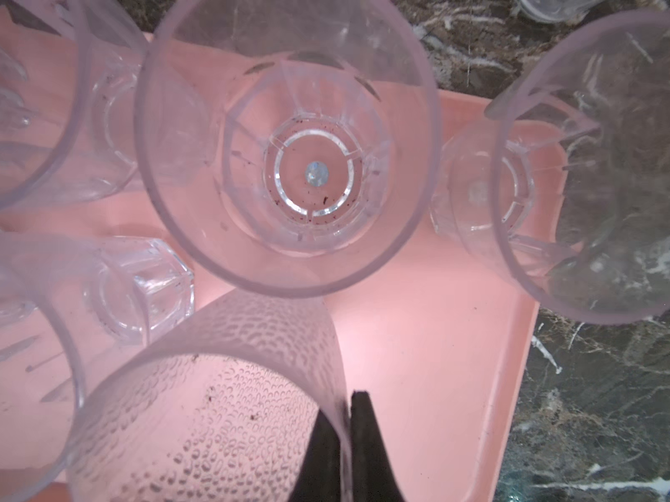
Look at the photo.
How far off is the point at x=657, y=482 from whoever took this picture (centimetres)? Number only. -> 20
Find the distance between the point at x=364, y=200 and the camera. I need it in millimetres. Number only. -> 167
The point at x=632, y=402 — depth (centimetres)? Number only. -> 19
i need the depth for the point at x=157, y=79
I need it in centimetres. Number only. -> 8
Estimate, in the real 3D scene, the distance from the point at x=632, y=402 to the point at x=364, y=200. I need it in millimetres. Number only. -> 235
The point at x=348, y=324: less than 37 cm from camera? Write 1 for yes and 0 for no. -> 1
